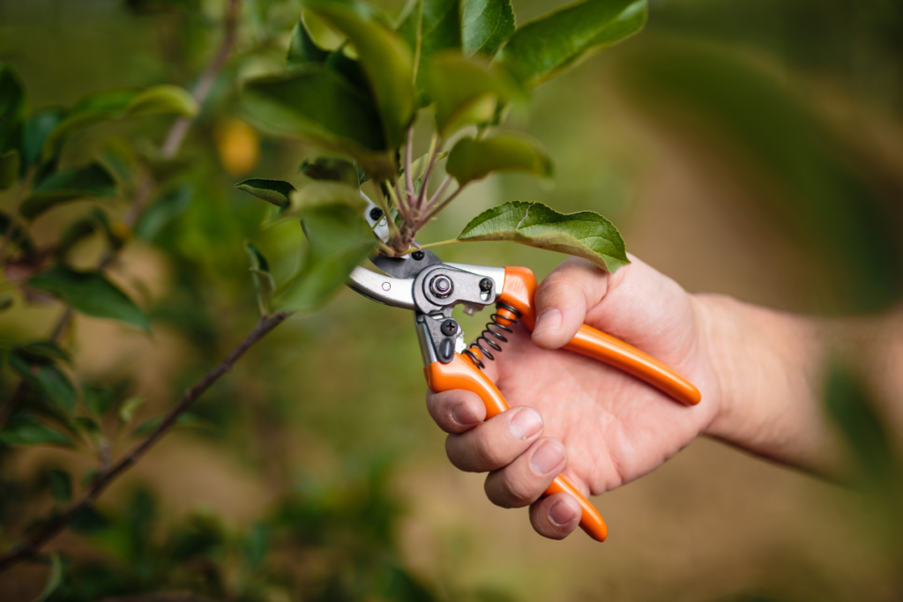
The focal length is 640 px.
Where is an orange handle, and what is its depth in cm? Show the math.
Location: (600, 341)
Edges: (503, 286), (699, 401)
Size in pixels = sqrt((699 - 503)^2 + (401 - 286)^2) = 227 px
Real size ≈ 11.5 cm
Distance from the camera = focal length * real size / size in pixels = 640 * 11.5 / 227 = 32.4 cm
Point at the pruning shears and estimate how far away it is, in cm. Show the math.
Location: (513, 307)
Edges: (372, 258), (694, 405)
Size in pixels = sqrt((694 - 372)^2 + (405 - 258)^2) = 354 px
Real size ≈ 16.6 cm
Distance from the camera = focal length * real size / size in pixels = 640 * 16.6 / 354 = 30.0 cm
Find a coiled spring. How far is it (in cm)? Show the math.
Location: (493, 335)
Edges: (474, 363), (512, 307)
Size in pixels = sqrt((512 - 474)^2 + (363 - 307)^2) = 68 px
Real size ≈ 3.4 cm
Distance from the camera = focal length * real size / size in pixels = 640 * 3.4 / 68 = 32.0 cm
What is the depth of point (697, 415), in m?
0.38
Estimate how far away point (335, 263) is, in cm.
19.9
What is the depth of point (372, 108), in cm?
20.2
